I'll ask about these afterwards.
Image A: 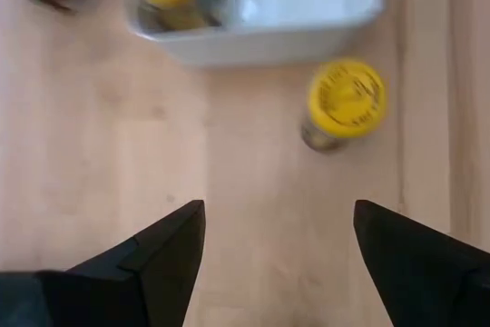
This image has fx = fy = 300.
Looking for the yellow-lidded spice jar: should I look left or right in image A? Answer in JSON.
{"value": "right"}
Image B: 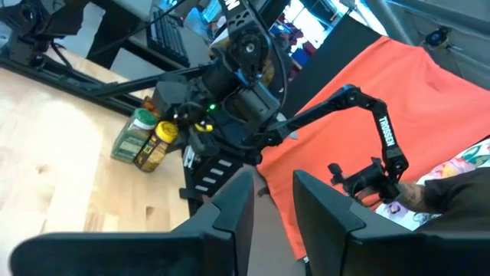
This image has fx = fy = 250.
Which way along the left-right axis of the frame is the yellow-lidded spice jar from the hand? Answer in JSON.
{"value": "left"}
